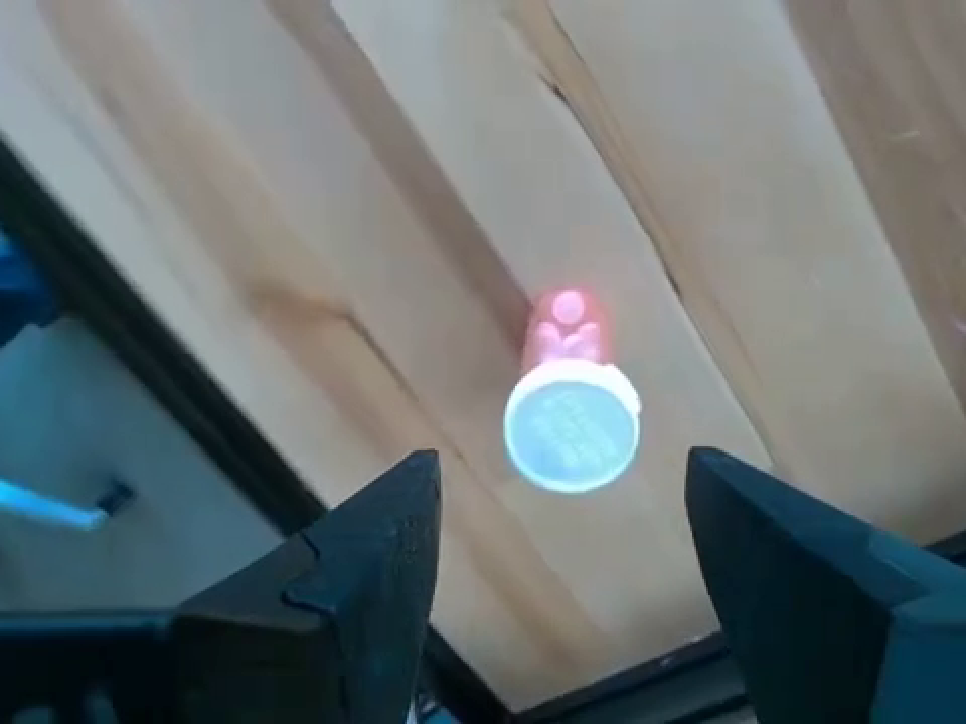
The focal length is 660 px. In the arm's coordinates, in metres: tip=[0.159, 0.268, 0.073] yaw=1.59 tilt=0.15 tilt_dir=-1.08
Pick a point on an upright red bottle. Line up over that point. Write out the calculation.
Upright red bottle: at (570, 419)
Where the gripper would land: (580, 408)
Offset right in the picture ≈ -0.002 m
Offset up in the picture ≈ -0.003 m
Picture right, in the arm's axes = (cos(yaw), sin(yaw)) = (cos(1.59), sin(1.59)) = (-0.019, 1.000)
Picture up, in the arm's axes = (-sin(yaw), cos(yaw)) = (-1.000, -0.019)
Move = offset right * picture right + offset up * picture up = -0.002 * (-0.019, 1.000) + (-0.003) * (-1.000, -0.019) = (0.003, -0.002) m
New position = tip + move = (0.159, 0.268) + (0.003, -0.002) = (0.162, 0.266) m
Length of the move = sqrt(0.003^2 + (-0.002)^2) = 0.004 m
Lined up already (within 0.02 m)? 0.004 < 0.02, so yes
